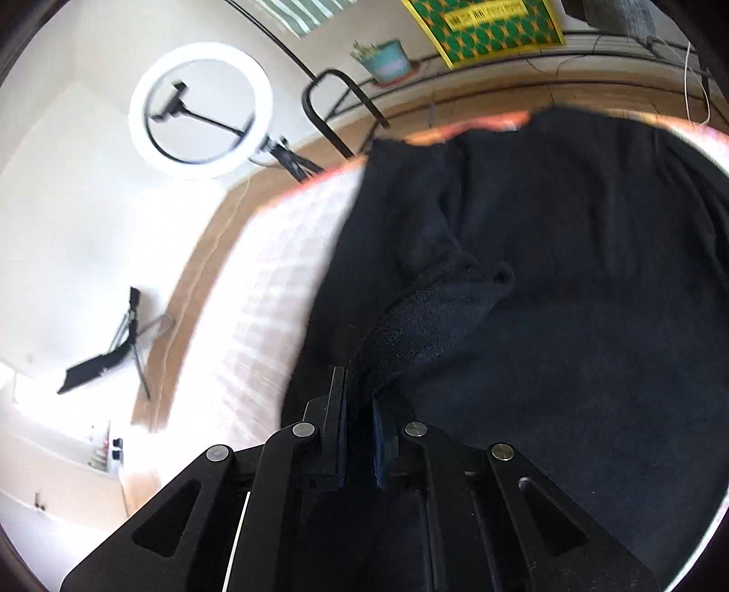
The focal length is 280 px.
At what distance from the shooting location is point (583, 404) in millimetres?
100

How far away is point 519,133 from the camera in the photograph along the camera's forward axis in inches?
7.42

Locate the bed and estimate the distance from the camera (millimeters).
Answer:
(273,296), 307 millimeters

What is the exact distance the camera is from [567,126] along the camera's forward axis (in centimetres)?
15.5

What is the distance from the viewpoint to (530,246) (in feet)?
0.51

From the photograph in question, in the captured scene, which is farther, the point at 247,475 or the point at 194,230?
the point at 194,230

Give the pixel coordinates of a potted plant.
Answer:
[382, 57]

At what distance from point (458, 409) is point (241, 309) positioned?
1.021 feet

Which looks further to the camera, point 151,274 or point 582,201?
point 151,274

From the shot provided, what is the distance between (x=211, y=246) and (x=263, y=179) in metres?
0.58

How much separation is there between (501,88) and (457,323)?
3.183 feet

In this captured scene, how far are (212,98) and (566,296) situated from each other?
1.75 metres

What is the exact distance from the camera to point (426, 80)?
0.55 metres

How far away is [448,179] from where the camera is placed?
210 millimetres

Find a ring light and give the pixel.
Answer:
(200, 109)

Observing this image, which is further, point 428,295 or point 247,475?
point 428,295

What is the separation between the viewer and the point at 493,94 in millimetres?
656

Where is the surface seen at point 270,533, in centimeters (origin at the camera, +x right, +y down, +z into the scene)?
(-1.8, 4.6, 4.1)

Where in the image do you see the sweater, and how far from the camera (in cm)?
(569,318), 12.6 cm

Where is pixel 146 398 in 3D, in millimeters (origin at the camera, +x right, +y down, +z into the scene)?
(-1518, 677, 1497)

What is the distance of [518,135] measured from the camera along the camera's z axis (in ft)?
0.62
